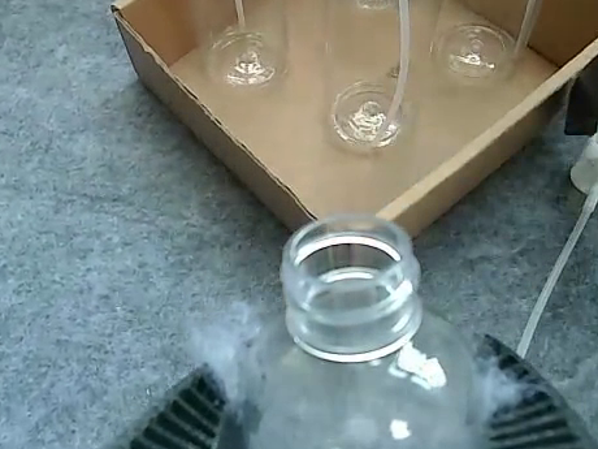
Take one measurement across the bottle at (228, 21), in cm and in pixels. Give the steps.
Physical span: about 4.2 cm
Edges: (194, 23), (285, 20)
Apparent span = sqrt((285 - 194)^2 + (23 - 20)^2) = 91 px
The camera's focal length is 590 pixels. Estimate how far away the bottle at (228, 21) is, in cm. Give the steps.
Depth = focal length * physical span / apparent span = 590 * 4.2 / 91 = 27.2 cm
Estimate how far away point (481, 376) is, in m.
0.110
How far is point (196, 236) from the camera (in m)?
0.244
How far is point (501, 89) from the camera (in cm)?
26.5
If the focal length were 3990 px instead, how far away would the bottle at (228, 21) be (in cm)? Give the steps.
Depth = focal length * physical span / apparent span = 3990 * 4.2 / 91 = 184.2 cm
